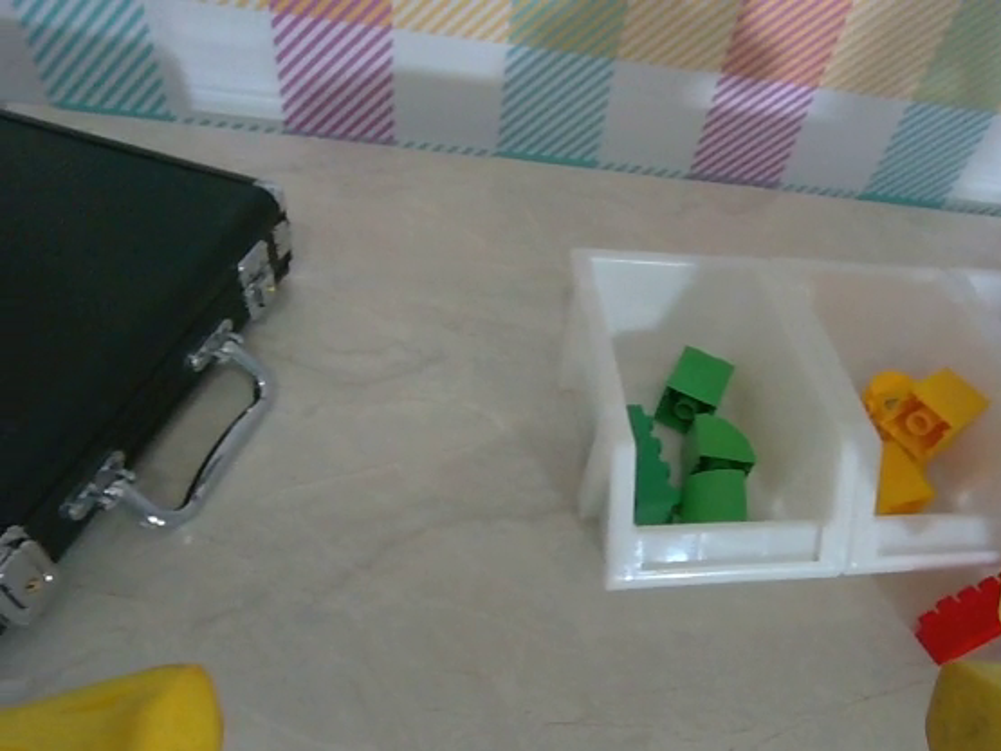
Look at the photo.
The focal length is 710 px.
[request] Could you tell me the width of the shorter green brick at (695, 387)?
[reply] 3 centimetres.
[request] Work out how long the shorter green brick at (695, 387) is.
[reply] 5 centimetres.
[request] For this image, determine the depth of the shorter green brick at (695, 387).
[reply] 40 centimetres.
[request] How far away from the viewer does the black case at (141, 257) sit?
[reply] 35 centimetres.
